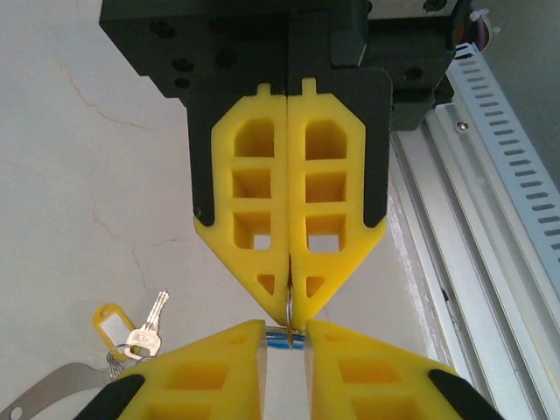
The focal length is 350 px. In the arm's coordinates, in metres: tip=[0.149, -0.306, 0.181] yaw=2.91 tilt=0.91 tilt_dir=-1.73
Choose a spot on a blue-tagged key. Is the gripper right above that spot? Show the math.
Blue-tagged key: at (279, 339)
Spot straight below the gripper: (309, 363)
Error right in the image ≈ -0.003 m
Error up in the image ≈ -0.001 m
Image right, in the arm's axes = (cos(yaw), sin(yaw)) = (cos(2.91), sin(2.91)) = (-0.973, 0.230)
Image up, in the arm's axes = (-sin(yaw), cos(yaw)) = (-0.230, -0.973)
Move = error right * image right + error up * image up = -0.003 * (-0.973, 0.230) + (-0.001) * (-0.230, -0.973) = (0.003, 0.000) m
Target = tip + move = (0.149, -0.306) + (0.003, 0.000) = (0.152, -0.306) m
Length of the move = sqrt(0.003^2 + 0.000^2) = 0.003 m
Lined up (within 0.02 m)? 0.003 < 0.02, so yes
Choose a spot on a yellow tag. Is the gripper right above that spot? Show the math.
Yellow tag: at (114, 319)
Spot straight below the gripper: (309, 363)
Error right in the image ≈ -0.149 m
Error up in the image ≈ 0.031 m
Image right, in the arm's axes = (cos(yaw), sin(yaw)) = (cos(2.91), sin(2.91)) = (-0.973, 0.230)
Image up, in the arm's axes = (-sin(yaw), cos(yaw)) = (-0.230, -0.973)
Move = error right * image right + error up * image up = -0.149 * (-0.973, 0.230) + 0.031 * (-0.230, -0.973) = (0.138, -0.064) m
Target = tip + move = (0.149, -0.306) + (0.138, -0.064) = (0.287, -0.370) m
Length of the move = sqrt(0.138^2 + (-0.064)^2) = 0.152 m
Lined up (within 0.02 m)? 0.152 >= 0.02, so no
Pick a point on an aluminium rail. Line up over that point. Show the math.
Aluminium rail: at (472, 227)
Spot straight below the gripper: (309, 363)
Error right in the image ≈ 0.135 m
Error up in the image ≈ 0.098 m
Image right, in the arm's axes = (cos(yaw), sin(yaw)) = (cos(2.91), sin(2.91)) = (-0.973, 0.230)
Image up, in the arm's axes = (-sin(yaw), cos(yaw)) = (-0.230, -0.973)
Move = error right * image right + error up * image up = 0.135 * (-0.973, 0.230) + 0.098 * (-0.230, -0.973) = (-0.154, -0.064) m
Target = tip + move = (0.149, -0.306) + (-0.154, -0.064) = (-0.005, -0.370) m
Length of the move = sqrt((-0.154)^2 + (-0.064)^2) = 0.167 m
Lined up to begin with (within 0.02 m)? 0.167 >= 0.02, so no
